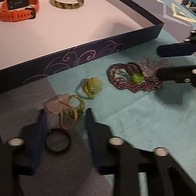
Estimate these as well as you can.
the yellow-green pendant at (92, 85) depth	5.7in.
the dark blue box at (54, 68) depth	5.6in.
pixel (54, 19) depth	7.9in.
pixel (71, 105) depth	5.4in.
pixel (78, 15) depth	8.7in.
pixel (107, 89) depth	6.2in.
